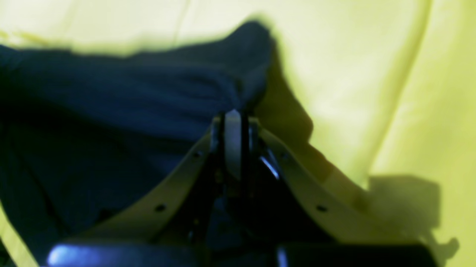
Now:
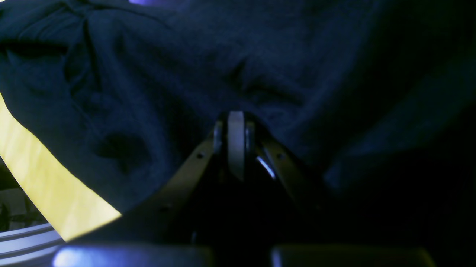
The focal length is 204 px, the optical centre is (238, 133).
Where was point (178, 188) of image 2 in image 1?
on the gripper
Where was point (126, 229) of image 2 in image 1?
on the gripper
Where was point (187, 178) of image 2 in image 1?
on the gripper
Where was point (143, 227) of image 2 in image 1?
on the gripper
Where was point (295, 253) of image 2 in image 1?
on the gripper
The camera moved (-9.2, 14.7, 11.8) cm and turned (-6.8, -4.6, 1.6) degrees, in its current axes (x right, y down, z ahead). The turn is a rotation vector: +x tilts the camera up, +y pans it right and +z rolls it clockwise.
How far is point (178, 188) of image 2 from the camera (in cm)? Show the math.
Match in image 1: it moves with the camera, so can't triangulate
Estimated depth ≈ 6.7 cm
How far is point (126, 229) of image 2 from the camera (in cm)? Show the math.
Match in image 1: it moves with the camera, so can't triangulate
Estimated depth ≈ 4.9 cm
